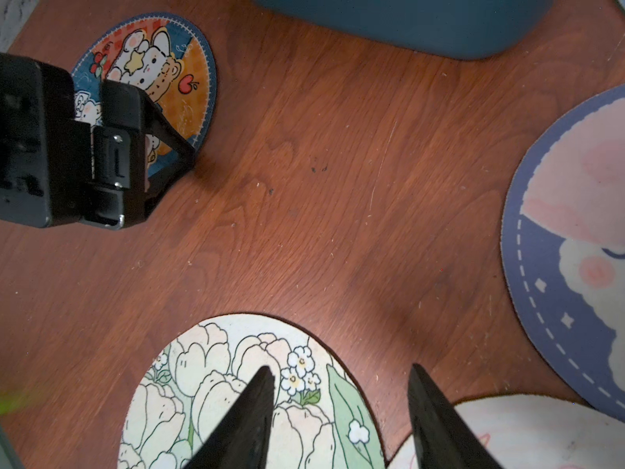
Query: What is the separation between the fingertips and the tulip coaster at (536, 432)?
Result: 4.3 inches.
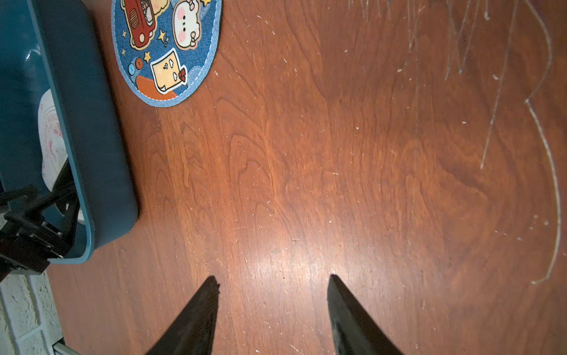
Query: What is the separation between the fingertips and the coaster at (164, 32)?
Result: 10.7 inches.
